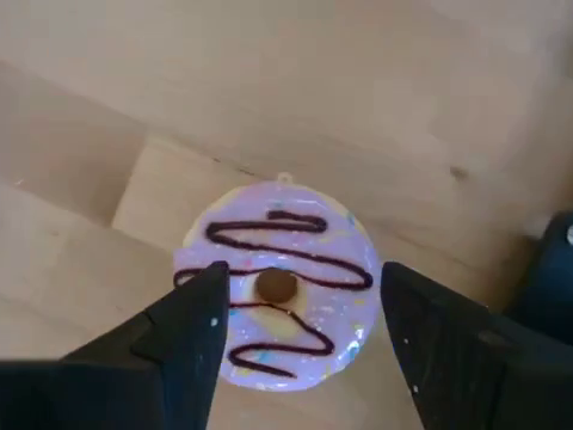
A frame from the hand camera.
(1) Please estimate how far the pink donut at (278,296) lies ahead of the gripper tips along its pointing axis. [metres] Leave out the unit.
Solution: 0.034
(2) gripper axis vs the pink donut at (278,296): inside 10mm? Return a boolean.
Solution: False
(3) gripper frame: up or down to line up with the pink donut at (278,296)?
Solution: down
